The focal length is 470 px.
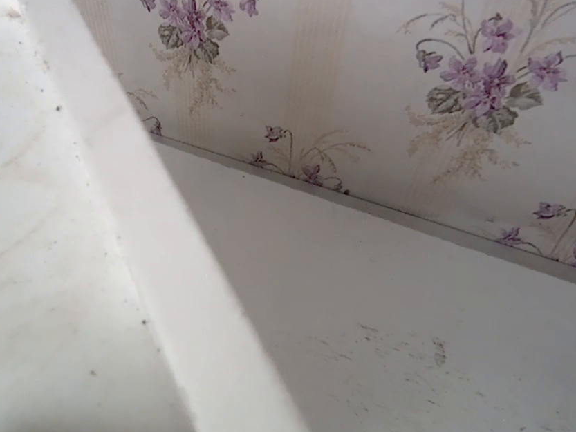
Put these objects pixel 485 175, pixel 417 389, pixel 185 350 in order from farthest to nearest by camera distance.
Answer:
pixel 485 175 > pixel 417 389 > pixel 185 350

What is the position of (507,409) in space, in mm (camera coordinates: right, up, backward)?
(142, -123, -353)

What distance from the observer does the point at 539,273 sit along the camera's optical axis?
0.412m

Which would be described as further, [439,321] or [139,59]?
[139,59]

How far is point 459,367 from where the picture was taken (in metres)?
0.366

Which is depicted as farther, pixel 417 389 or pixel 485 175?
pixel 485 175

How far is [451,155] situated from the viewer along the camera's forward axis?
0.419 meters

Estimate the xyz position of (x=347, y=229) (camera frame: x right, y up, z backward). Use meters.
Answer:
(0.045, -0.012, -0.421)

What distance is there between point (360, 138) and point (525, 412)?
22.4 centimetres

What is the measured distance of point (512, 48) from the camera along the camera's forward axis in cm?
34.9

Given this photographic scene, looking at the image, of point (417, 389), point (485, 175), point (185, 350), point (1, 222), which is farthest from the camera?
point (485, 175)

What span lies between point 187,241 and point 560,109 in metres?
0.349

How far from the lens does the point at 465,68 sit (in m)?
0.367

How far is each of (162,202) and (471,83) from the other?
328 millimetres

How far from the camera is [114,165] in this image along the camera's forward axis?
98 millimetres

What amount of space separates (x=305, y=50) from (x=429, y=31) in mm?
89

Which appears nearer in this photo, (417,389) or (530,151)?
(417,389)

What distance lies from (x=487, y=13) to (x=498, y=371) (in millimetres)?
226

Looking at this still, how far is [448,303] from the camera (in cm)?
39.2

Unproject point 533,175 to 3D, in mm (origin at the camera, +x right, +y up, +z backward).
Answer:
(180, 28, -413)

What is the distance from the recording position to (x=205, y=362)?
0.262 ft

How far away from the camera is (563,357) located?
37.8 cm

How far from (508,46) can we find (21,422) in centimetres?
35.5
